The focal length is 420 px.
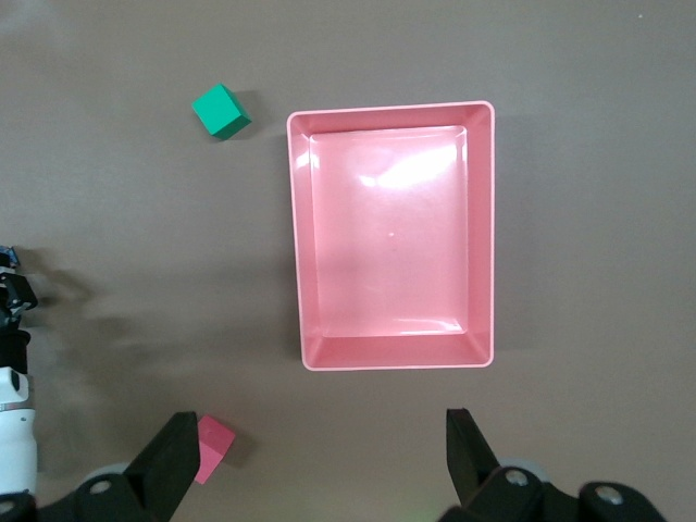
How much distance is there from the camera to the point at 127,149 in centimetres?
61.1

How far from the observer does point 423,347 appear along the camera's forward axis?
58.6 centimetres

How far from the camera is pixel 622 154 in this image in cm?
56.7

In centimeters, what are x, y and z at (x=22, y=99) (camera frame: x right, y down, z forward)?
(-47.9, -23.8, 60.9)

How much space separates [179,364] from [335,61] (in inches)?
20.09

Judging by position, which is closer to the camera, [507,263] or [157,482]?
[157,482]

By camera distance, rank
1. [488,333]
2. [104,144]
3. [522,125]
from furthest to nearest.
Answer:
[104,144] → [522,125] → [488,333]

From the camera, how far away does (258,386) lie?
65.9 cm

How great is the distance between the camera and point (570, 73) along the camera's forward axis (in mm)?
555

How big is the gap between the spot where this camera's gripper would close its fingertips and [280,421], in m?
0.548

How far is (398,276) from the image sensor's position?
61.7 centimetres

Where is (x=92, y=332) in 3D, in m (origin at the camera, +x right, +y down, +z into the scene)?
(-0.409, 0.110, 0.663)

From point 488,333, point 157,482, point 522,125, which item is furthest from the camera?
point 522,125

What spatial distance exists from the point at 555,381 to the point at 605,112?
38.6 cm

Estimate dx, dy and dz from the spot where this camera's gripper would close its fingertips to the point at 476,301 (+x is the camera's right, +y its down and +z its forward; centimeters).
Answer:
(18.4, -0.6, 41.3)

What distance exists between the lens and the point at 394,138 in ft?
1.918

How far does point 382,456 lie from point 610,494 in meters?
0.624

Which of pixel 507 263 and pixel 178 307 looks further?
pixel 178 307

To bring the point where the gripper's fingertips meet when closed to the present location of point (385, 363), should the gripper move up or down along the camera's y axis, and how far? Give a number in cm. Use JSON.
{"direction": "down", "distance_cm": 7.2}

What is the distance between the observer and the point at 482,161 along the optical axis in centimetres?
52.6

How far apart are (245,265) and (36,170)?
0.345m

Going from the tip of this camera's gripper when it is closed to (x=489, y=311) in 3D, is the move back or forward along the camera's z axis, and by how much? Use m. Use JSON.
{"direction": "forward", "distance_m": 0.362}

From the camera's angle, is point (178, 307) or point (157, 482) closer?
point (157, 482)

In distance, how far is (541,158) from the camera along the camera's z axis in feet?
1.887

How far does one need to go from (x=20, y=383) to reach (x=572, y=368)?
74.3 centimetres

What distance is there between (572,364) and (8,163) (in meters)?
0.895

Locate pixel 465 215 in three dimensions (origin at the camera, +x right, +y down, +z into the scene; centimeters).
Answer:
(16.3, -6.6, 59.4)
